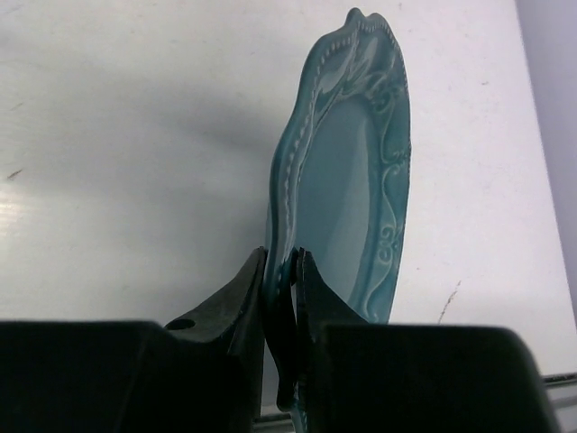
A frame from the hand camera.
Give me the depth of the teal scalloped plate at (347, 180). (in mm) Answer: 187 mm
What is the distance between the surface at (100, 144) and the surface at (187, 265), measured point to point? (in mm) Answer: 80 mm
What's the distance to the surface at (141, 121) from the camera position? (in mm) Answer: 203 mm
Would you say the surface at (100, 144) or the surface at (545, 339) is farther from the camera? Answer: the surface at (545, 339)
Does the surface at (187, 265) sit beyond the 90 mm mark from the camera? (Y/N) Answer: Y
